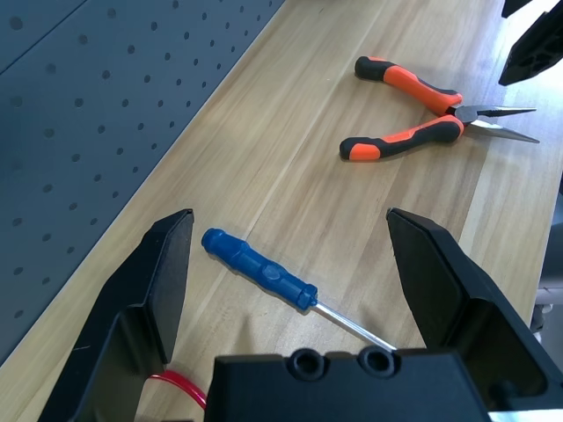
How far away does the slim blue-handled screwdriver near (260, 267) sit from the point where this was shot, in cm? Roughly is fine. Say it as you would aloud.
twenty-three centimetres
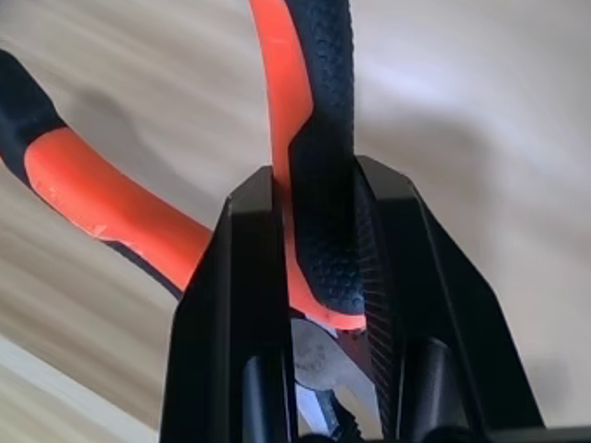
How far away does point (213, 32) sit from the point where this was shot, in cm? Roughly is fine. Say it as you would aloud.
twenty-two centimetres
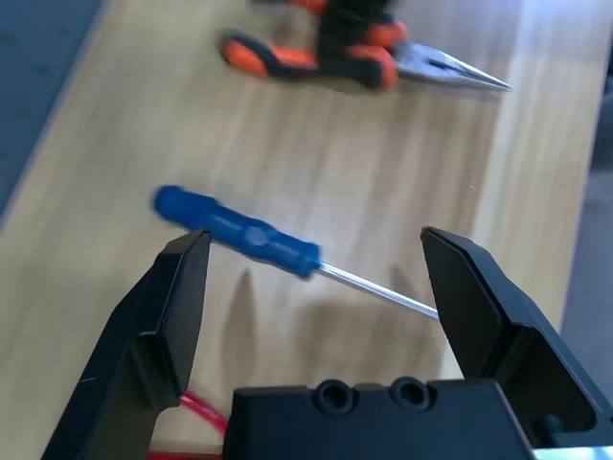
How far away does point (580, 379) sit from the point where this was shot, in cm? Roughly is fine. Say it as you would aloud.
seven centimetres
